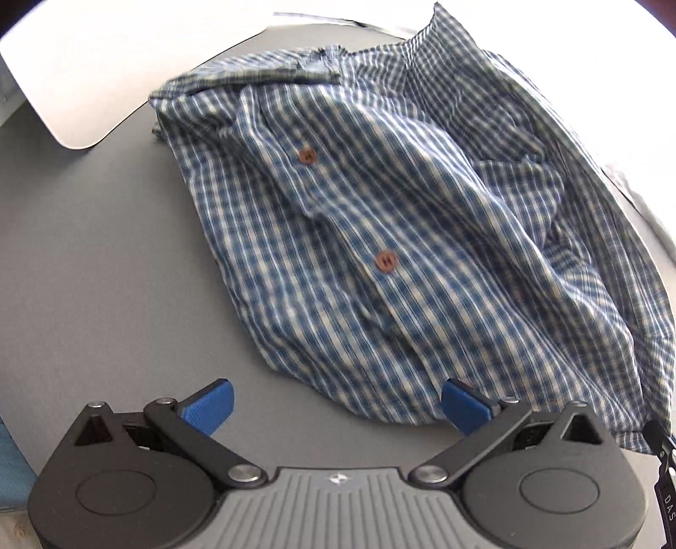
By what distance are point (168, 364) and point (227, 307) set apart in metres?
0.063

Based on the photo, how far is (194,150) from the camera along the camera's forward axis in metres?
0.235

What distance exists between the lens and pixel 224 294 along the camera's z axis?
0.227 metres

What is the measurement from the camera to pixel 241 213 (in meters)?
0.227

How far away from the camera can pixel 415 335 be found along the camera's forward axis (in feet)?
0.655

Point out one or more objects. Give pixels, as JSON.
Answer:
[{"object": "white board", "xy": [76, 80]}]

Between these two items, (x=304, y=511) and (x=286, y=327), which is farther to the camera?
(x=286, y=327)

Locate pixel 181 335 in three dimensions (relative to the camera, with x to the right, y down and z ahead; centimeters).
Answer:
(-11.7, 2.0, 21.6)

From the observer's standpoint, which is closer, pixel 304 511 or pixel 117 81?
pixel 304 511

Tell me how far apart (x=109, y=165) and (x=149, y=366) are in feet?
0.774

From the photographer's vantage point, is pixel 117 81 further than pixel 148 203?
Yes

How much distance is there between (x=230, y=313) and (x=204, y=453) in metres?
0.166

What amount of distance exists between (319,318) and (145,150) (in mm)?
269

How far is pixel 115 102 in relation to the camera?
0.963ft

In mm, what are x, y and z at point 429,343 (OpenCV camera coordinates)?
(60, 23, 200)

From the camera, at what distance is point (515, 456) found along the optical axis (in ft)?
0.199

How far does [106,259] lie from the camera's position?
22.7 centimetres

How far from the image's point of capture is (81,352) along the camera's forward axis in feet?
0.664
